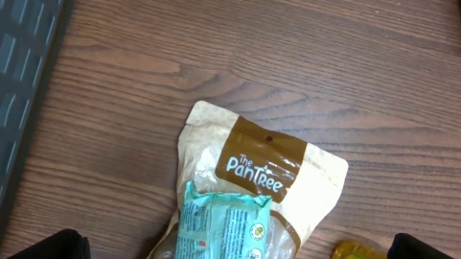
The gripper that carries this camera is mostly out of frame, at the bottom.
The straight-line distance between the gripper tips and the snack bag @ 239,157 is 17.7cm.
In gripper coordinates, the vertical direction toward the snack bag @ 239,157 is down.
